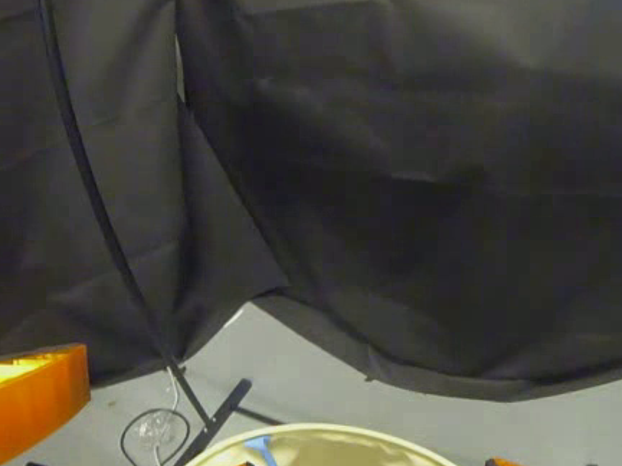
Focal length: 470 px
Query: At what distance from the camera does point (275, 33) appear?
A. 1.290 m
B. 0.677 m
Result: B.
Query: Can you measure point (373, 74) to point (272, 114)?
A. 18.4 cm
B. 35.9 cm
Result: A.
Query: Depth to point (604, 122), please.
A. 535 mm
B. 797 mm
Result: A.
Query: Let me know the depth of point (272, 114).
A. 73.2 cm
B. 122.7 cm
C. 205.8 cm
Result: A.
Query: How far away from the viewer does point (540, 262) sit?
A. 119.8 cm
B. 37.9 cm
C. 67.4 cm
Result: C.
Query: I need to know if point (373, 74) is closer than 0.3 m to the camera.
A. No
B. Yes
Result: A.
